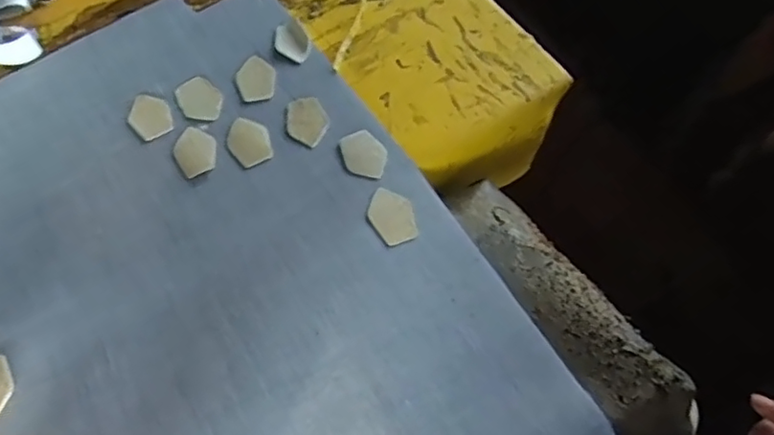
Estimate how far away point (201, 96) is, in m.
0.587
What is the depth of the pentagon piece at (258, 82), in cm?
59.9
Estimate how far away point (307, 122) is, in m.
0.572
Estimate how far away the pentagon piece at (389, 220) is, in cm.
52.4
